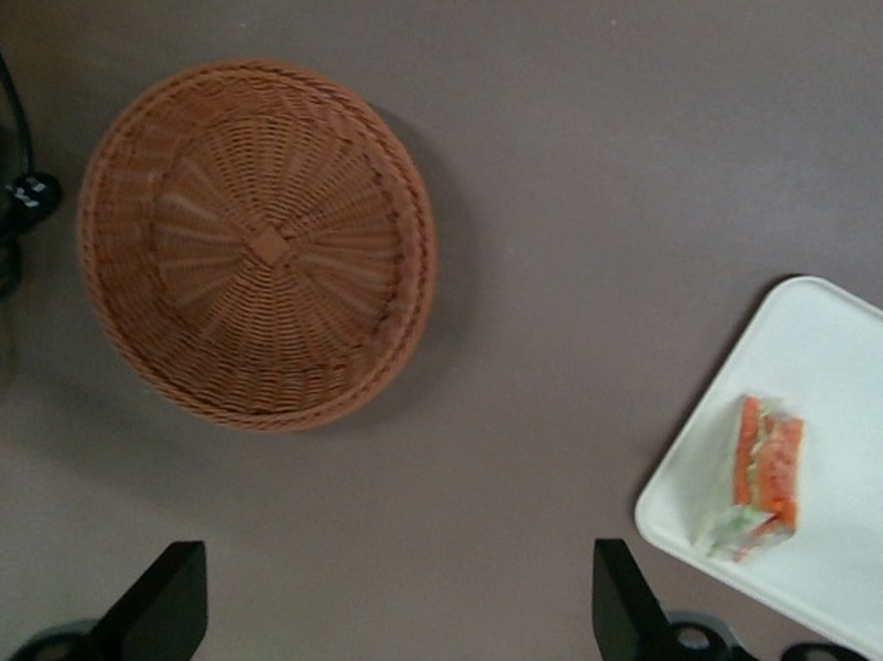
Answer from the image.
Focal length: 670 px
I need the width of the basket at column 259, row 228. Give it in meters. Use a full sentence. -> Edge to edge, the basket at column 259, row 228 spans 0.285 m.
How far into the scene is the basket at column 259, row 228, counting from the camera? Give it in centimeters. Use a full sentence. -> The basket at column 259, row 228 is at a depth of 55.5 cm.
